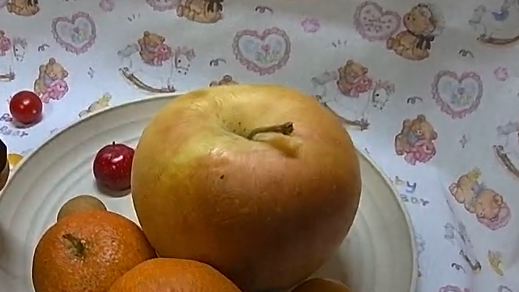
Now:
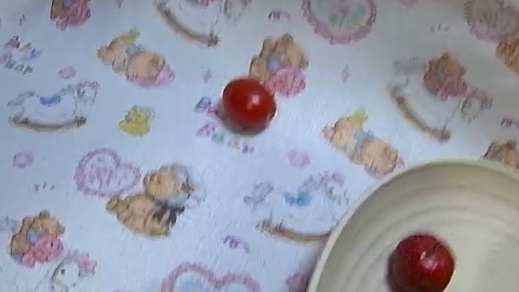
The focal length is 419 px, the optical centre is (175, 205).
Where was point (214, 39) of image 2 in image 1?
[12, 75]
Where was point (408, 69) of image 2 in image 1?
[128, 53]
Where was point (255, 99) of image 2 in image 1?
[26, 101]
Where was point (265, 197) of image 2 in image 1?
hidden
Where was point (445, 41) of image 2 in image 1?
[142, 24]
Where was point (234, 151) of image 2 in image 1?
[16, 138]
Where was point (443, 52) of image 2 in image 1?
[143, 32]
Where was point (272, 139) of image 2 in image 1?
[43, 126]
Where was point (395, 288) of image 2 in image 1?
[100, 188]
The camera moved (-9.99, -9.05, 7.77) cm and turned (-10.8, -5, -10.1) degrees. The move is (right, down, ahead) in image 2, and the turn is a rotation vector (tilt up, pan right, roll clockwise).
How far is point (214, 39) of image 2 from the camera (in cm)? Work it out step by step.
Match in image 1: (12, 75)
Lens distortion: too large to triangulate
Depth ~ 21.1 cm
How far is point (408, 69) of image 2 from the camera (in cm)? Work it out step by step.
Match in image 1: (128, 53)
Lens distortion: too large to triangulate
Depth ~ 17.4 cm
